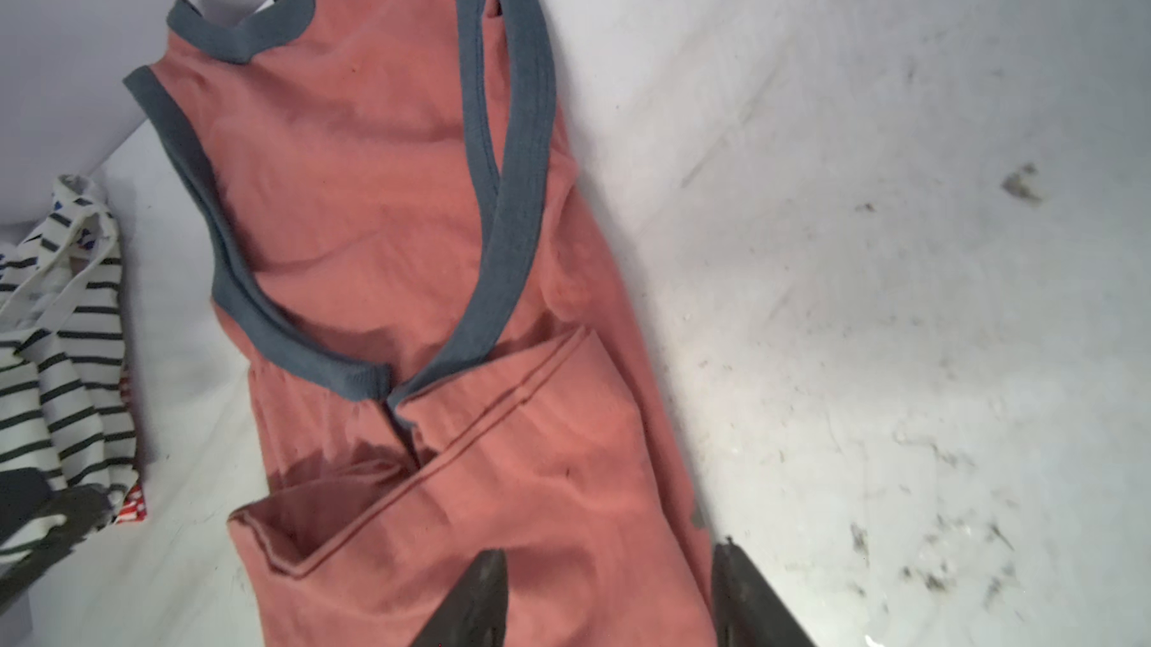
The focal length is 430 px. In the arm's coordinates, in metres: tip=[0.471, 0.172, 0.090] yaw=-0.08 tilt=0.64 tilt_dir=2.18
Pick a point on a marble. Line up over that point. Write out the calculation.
Marble: at (941, 350)
Going straight down, the gripper lands at: (684, 485)
Offset right in the picture ≈ 0.076 m
Offset up in the picture ≈ 0.046 m
Picture right, in the arm's axes = (cos(yaw), sin(yaw)) = (cos(-0.08), sin(-0.08)) = (0.997, -0.080)
Picture up, in the arm's axes = (-sin(yaw), cos(yaw)) = (0.080, 0.997)
Move = offset right × picture right + offset up × picture up = 0.076 × (0.997, -0.080) + 0.046 × (0.080, 0.997) = (0.079, 0.040) m
Goal = tip + move = (0.471, 0.172) + (0.079, 0.040) = (0.550, 0.212) m
Distance to move = √(0.079² + 0.040²) = 0.089 m
Lined up already (within 0.02 m)? 0.089 ≥ 0.02, so no
